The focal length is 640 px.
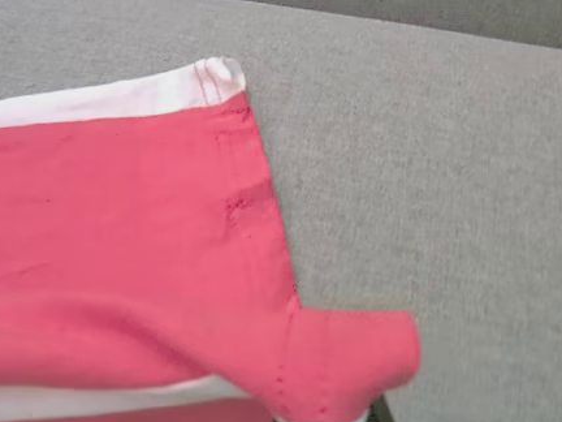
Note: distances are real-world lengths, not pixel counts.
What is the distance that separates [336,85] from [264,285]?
110 mm

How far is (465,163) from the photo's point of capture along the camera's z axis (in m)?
0.28

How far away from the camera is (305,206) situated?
0.877ft

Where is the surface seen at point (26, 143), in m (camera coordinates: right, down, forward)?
(-0.102, -0.026, 0.277)

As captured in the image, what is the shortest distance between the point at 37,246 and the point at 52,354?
0.15 meters

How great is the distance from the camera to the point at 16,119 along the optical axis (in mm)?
284

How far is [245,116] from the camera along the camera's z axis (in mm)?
285

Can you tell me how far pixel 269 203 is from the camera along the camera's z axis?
0.26 m

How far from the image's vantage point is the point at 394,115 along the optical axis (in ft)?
0.96

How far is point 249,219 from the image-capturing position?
0.840 feet

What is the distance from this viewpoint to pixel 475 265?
0.829 ft

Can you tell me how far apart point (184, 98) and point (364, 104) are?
0.257 feet

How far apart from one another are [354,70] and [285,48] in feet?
0.11

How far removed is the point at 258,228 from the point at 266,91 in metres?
0.07

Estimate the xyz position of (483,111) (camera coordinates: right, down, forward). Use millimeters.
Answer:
(91, -44, 297)

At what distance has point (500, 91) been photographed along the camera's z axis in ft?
0.99

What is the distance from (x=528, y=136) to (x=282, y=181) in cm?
11.2

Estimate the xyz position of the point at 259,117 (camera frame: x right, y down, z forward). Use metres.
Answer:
(-0.009, -0.039, 0.292)
